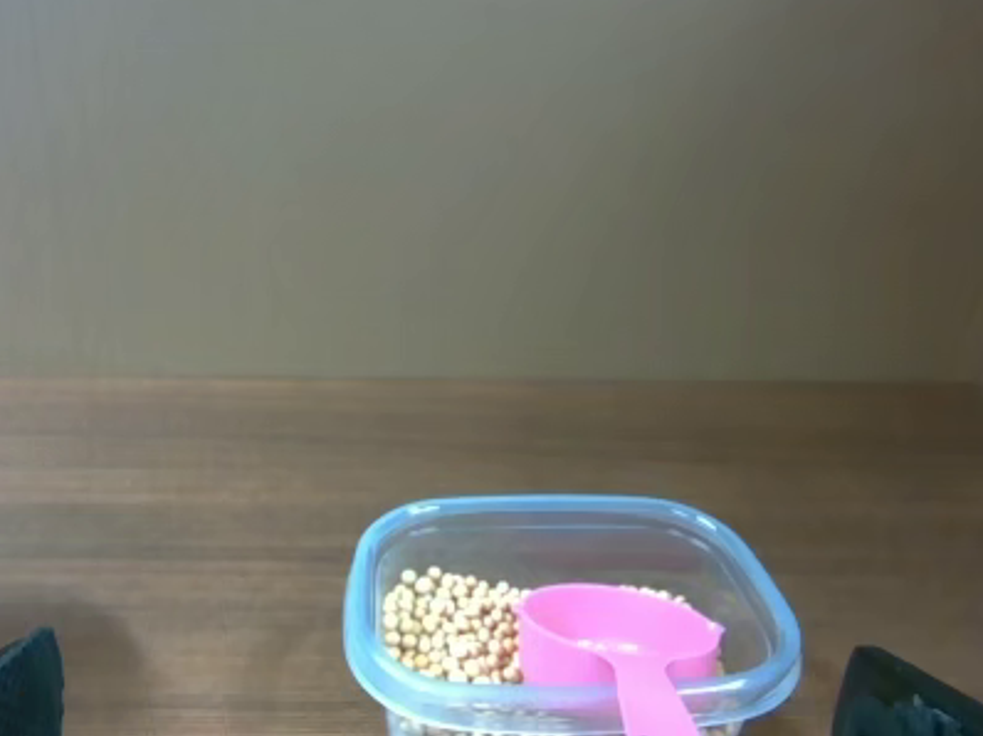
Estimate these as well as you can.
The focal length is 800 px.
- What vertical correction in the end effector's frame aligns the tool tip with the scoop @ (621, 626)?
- Down: 0.148 meters.
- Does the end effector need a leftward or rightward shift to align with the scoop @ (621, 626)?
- Right.
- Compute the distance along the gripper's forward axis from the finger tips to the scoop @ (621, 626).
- 0.180 meters.
